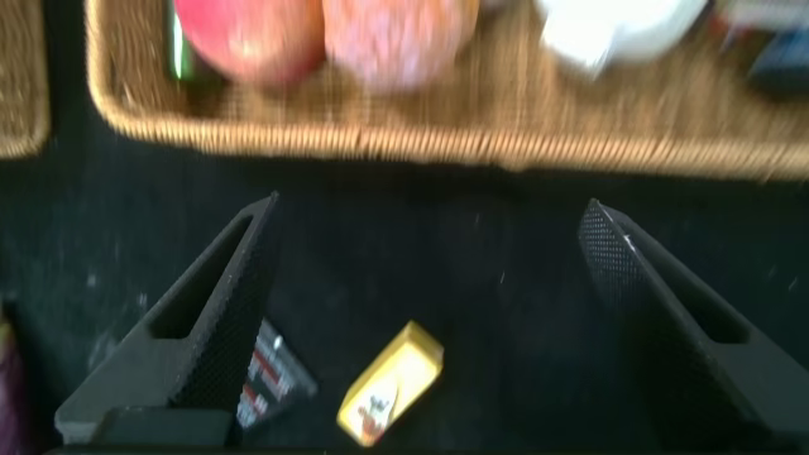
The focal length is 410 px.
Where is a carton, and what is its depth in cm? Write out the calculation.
Location: (389, 382)
Endpoints: (348, 433), (432, 339)
Size in the image = sqrt((432 - 348)^2 + (433 - 339)^2) = 126 px
Real size: about 7.1 cm
Distance from the camera = focal length * real size / size in the image = 410 * 7.1 / 126 = 23.1 cm
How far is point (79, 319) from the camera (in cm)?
28.3
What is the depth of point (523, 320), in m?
0.251
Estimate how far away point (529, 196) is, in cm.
24.5
